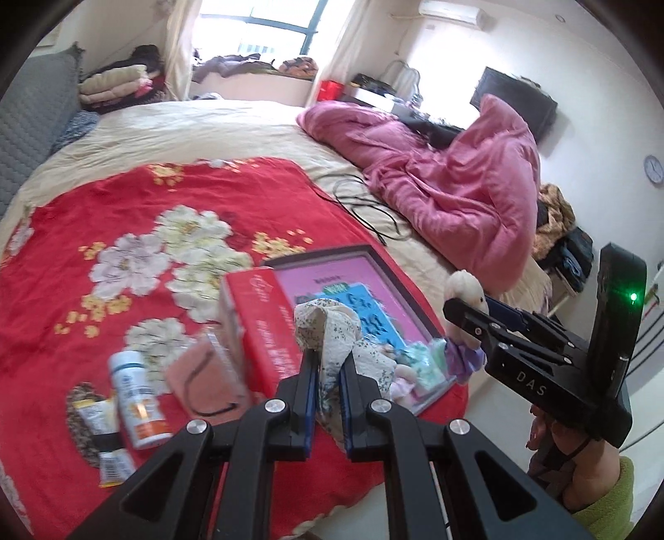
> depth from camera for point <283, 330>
The camera sees point <283, 330> at a depth of 26.4cm.
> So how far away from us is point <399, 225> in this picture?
In camera coordinates, point <399, 225> has a depth of 67.4cm.
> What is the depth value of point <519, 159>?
Point <519, 159> appears at a camera distance of 44.5cm.
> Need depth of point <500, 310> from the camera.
Seen from the camera, point <500, 310> lies at a depth of 19.2cm.
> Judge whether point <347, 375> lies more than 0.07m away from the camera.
yes
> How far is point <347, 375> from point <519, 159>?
The distance from point <347, 375> to point <519, 159> is 69.2cm.
